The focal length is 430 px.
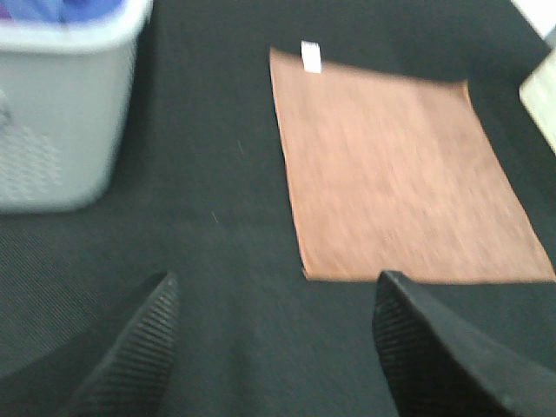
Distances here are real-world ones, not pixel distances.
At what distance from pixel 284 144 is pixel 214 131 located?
83mm

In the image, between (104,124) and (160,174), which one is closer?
(104,124)

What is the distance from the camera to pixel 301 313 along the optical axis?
38.0cm

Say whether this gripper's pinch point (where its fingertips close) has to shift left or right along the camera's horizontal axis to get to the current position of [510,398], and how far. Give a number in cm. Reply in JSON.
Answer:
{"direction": "right", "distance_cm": 3.4}

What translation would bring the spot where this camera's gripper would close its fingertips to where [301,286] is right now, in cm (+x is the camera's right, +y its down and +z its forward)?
(2.4, 5.8, 27.5)

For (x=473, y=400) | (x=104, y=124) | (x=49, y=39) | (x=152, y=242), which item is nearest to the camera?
(x=473, y=400)

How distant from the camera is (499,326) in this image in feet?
1.484

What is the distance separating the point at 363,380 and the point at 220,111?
1.034ft

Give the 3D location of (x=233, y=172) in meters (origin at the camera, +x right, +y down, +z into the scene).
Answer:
(-0.045, -0.018, 0.448)

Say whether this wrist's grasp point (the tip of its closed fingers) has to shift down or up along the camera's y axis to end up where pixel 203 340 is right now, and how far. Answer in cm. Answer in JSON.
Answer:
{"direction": "down", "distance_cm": 8.7}

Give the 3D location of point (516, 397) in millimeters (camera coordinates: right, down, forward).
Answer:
(35, 30, 63)

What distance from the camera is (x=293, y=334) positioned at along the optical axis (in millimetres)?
367

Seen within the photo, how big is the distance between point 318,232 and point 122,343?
1.199 feet

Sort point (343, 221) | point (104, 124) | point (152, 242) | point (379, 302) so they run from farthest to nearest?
1. point (343, 221)
2. point (152, 242)
3. point (104, 124)
4. point (379, 302)

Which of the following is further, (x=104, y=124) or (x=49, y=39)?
(x=104, y=124)

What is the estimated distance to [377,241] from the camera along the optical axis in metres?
0.458

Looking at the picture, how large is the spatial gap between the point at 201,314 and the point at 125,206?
11.9 centimetres

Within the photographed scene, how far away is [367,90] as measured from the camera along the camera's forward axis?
61.6 centimetres

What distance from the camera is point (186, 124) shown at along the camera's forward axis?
1.528 ft

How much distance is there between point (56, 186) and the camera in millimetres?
325

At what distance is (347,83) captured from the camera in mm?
609

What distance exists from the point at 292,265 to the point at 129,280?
14.6 cm

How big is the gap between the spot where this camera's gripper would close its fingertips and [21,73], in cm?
19.9

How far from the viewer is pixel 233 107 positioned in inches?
19.94

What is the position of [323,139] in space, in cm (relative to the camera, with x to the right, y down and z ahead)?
(5.8, -6.1, 52.4)

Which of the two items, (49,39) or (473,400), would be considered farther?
(49,39)

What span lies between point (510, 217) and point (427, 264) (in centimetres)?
17.3
